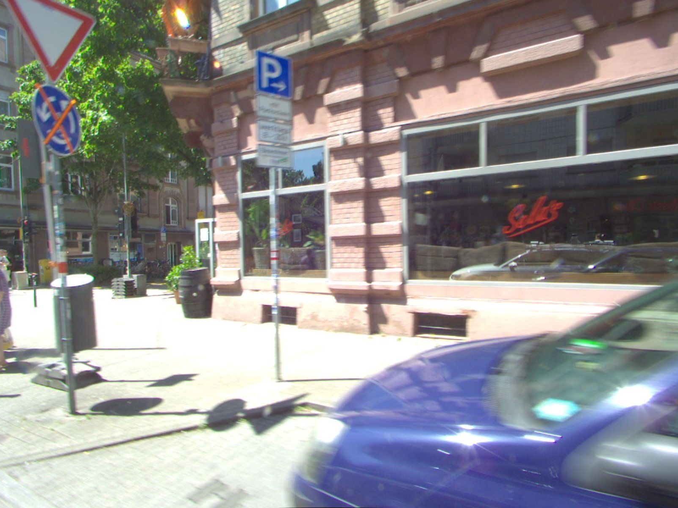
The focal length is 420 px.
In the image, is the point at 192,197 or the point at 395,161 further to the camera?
the point at 192,197

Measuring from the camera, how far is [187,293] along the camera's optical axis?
8.44 meters

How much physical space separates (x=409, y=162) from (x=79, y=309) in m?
5.25

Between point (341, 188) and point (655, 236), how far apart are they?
5.34 m

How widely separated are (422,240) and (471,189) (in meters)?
2.36

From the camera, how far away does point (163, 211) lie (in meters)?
32.5

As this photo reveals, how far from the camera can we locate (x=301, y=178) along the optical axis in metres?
13.5

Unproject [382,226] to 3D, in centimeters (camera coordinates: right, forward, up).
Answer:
(67, 655, 42)

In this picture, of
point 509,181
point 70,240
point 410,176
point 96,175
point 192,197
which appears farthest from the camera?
point 192,197

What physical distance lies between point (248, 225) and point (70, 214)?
24172 millimetres

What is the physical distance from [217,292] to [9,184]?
23.8 m

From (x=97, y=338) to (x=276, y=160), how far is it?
4682 millimetres

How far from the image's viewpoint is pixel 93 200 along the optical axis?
894 inches

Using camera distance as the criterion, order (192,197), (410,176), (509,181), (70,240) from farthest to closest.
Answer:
(192,197) > (70,240) > (509,181) > (410,176)

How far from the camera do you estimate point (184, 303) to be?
27.7ft

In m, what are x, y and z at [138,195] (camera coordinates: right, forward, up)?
(-12.39, 25.52, 3.49)

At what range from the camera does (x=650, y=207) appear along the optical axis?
29.2 ft

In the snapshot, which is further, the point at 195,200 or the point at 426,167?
the point at 195,200

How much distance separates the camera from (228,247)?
817 cm

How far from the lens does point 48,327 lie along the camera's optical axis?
7.95 m

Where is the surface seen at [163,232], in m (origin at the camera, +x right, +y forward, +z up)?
(-12.86, 30.18, 1.51)

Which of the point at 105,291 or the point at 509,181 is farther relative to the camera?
the point at 105,291

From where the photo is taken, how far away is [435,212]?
11.8 metres
